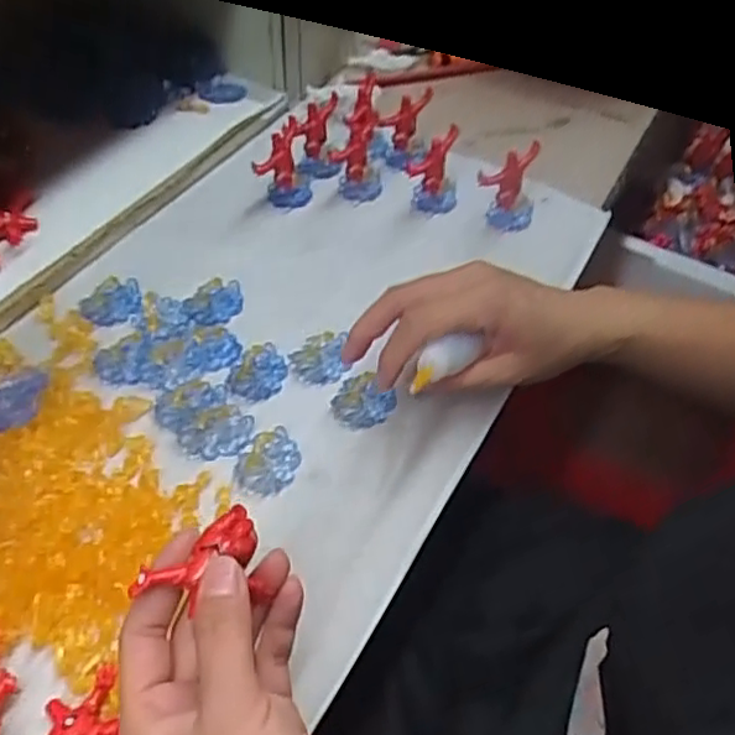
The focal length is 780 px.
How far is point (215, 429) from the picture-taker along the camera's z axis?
15.63 inches

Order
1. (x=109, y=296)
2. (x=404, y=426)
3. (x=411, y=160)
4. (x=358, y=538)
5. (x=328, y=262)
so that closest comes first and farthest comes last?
1. (x=358, y=538)
2. (x=404, y=426)
3. (x=109, y=296)
4. (x=328, y=262)
5. (x=411, y=160)

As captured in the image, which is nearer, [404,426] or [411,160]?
[404,426]

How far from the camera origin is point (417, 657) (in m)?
0.423

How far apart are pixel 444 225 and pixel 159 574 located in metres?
0.326

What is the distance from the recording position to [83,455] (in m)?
0.388

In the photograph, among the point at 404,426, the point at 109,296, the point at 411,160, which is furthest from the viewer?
the point at 411,160

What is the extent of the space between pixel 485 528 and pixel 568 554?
0.192ft

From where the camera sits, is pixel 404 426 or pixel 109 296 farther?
pixel 109 296

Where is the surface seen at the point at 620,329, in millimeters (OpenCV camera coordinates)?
(132, -20, 407)

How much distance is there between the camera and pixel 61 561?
338 mm

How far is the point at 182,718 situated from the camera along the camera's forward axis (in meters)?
0.252

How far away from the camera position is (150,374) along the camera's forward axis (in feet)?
1.371

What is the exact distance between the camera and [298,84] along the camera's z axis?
56.0 centimetres

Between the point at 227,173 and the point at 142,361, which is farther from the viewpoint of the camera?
the point at 227,173

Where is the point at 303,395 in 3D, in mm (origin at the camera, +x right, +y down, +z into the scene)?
(-35, 15, 424)

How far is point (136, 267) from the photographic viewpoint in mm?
477

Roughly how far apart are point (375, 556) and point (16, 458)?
181 millimetres

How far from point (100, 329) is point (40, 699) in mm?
202

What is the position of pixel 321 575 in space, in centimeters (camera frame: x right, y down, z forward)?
(-2.1, 9.5, 35.5)

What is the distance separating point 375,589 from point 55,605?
140 mm

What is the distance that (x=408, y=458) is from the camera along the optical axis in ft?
1.314

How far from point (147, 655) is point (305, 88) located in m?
0.433
